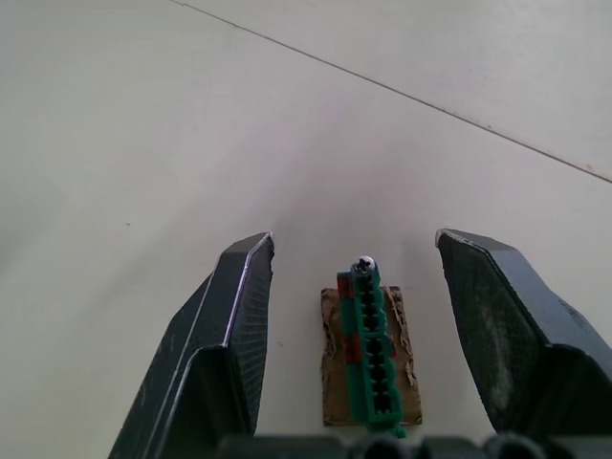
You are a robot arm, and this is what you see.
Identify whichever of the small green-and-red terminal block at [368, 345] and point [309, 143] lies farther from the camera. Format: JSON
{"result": "point [309, 143]"}
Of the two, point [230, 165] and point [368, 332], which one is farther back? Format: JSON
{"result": "point [230, 165]"}
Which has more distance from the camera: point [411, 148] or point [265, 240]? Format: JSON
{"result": "point [411, 148]"}
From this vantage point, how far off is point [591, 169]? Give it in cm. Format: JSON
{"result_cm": 14.2}
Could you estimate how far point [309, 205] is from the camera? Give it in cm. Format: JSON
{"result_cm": 13.3}
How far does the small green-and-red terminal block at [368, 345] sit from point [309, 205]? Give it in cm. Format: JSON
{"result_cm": 5.6}
